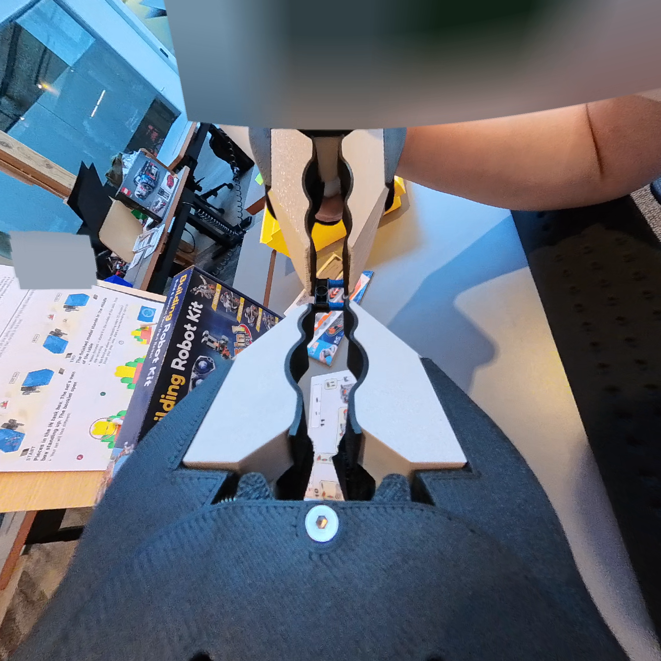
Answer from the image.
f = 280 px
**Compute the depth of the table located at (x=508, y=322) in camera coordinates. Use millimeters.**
335mm

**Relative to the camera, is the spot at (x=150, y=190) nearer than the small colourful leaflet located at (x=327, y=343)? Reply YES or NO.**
NO

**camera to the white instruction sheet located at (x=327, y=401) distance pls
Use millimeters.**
451mm

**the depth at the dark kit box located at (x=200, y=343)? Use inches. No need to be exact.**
16in

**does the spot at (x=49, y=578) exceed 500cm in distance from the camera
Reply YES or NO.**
NO

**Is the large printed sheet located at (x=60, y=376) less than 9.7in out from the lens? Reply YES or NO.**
NO

